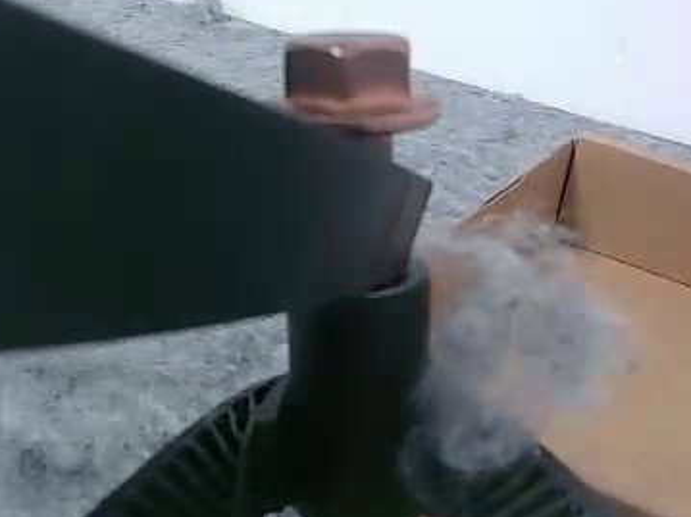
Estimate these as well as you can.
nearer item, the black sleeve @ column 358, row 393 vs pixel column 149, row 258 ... Pixel column 149, row 258.
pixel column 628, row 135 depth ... 41.8 centimeters.
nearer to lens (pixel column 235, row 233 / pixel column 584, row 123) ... Pixel column 235, row 233.
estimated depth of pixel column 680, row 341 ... 25.7 centimeters.
